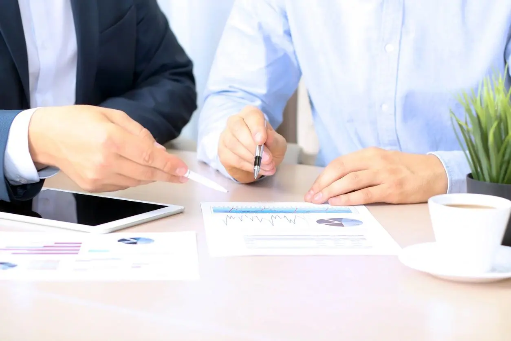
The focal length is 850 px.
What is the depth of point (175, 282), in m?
0.865
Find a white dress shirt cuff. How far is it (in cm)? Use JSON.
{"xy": [22, 153], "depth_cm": 109.3}
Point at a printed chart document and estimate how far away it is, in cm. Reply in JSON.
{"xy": [291, 230], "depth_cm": 101.5}
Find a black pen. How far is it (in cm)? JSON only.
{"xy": [258, 157], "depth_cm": 119.4}
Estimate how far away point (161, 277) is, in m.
0.873
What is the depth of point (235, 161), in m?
1.241
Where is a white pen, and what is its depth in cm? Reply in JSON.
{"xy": [204, 181], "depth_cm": 113.2}
